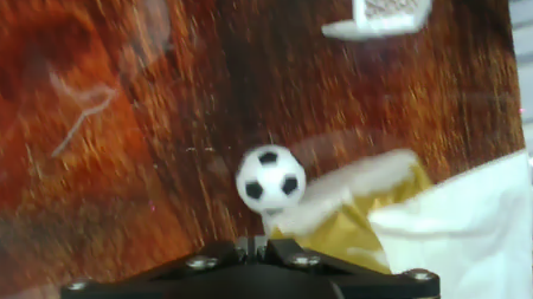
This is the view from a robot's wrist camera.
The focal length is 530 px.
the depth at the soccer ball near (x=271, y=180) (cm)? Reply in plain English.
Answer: Seen from the camera, the soccer ball near (x=271, y=180) lies at a depth of 27cm.
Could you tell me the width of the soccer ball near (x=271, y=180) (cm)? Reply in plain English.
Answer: For the soccer ball near (x=271, y=180), the width is 4cm.
